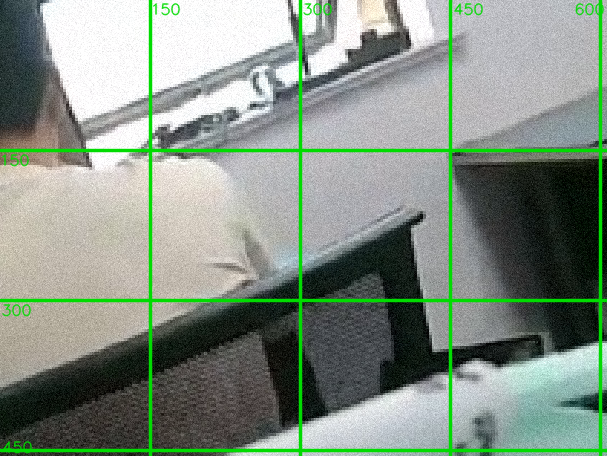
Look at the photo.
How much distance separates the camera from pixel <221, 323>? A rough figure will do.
28 inches
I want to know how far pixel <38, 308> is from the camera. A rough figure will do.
35 inches
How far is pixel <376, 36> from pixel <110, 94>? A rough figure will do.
26 inches
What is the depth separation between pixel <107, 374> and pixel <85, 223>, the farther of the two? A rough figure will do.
10 inches
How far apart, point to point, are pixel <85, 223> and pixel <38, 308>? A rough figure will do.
4 inches
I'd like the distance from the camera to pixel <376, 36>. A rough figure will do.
99 inches
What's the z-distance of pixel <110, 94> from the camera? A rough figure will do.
90 inches
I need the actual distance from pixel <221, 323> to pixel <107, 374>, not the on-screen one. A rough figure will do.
3 inches
